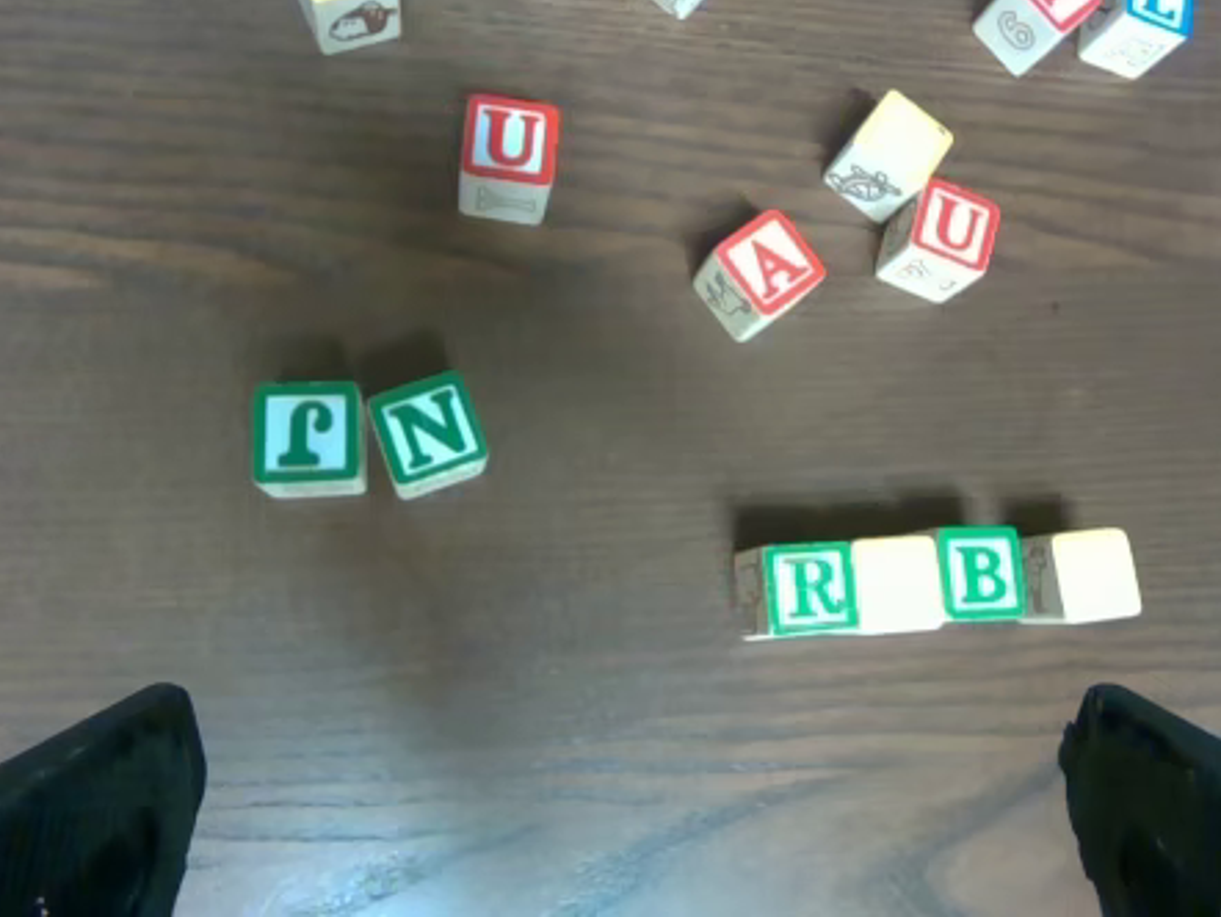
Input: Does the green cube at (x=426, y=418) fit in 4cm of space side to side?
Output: yes
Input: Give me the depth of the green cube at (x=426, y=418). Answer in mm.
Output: 268mm
